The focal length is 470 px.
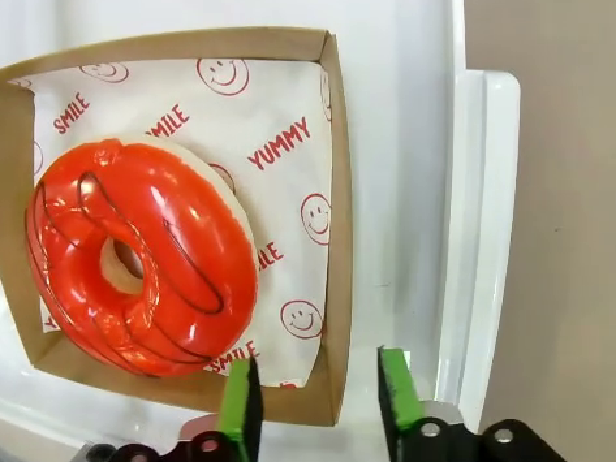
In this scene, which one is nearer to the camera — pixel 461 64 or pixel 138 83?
pixel 461 64

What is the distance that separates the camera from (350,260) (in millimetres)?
149

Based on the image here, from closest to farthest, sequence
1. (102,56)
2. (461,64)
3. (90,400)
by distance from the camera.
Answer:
(461,64), (102,56), (90,400)

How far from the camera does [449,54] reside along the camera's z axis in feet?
0.412

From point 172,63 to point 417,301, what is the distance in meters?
0.122

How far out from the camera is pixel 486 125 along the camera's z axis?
0.126 metres

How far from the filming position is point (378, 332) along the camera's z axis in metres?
0.174

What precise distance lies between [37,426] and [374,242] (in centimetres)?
21.3

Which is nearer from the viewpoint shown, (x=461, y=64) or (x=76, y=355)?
(x=461, y=64)

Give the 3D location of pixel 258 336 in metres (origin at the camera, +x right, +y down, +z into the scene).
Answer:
(-0.020, 0.042, 0.185)

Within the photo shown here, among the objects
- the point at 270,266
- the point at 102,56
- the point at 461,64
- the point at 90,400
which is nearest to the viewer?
the point at 461,64

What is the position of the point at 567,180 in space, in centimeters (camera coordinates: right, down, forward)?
(9.2, -1.8, 15.0)

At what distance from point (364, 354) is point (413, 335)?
0.88 inches

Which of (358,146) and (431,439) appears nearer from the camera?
(431,439)

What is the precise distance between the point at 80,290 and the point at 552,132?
17.7 cm

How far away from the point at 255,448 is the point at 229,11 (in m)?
0.136

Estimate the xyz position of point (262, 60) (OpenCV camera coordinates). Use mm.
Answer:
(-15, -57, 149)

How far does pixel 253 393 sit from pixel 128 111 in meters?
0.111

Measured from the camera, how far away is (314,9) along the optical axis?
140mm

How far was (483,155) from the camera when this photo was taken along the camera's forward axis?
0.423ft

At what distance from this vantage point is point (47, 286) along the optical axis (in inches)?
6.30

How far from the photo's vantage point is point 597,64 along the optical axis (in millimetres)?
134

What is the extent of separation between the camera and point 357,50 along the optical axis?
14.2 centimetres
